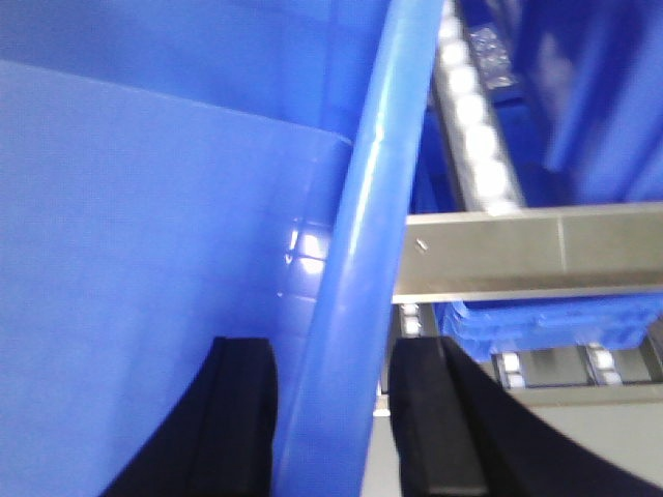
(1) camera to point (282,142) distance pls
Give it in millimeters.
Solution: 295
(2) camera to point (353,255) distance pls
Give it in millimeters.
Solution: 130
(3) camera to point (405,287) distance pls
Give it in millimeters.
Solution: 365
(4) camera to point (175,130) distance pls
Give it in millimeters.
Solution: 292
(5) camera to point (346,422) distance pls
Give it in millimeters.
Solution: 108
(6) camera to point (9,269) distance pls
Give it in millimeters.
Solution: 272
